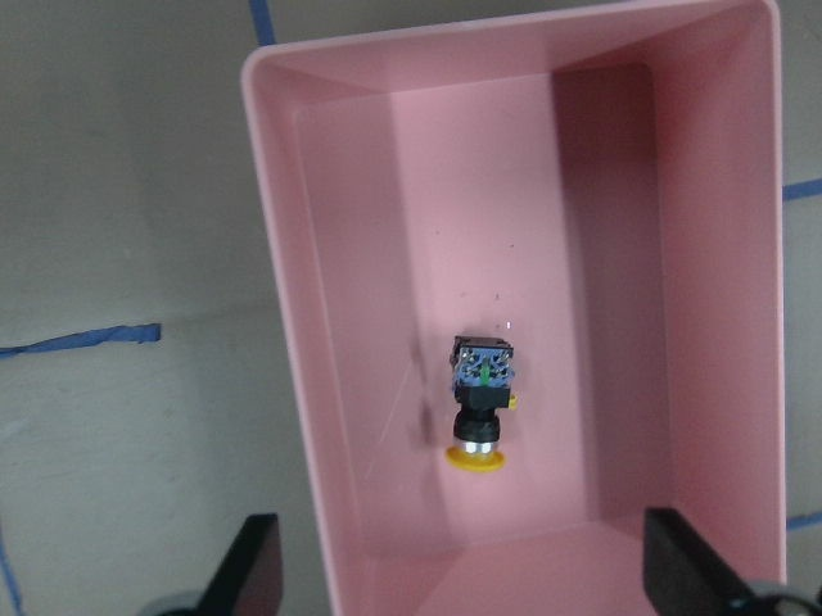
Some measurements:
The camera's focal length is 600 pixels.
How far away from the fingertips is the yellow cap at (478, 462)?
Around 20.6 cm.
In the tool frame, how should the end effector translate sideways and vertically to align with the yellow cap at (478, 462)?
Right: 2.6 cm, down: 5.6 cm.
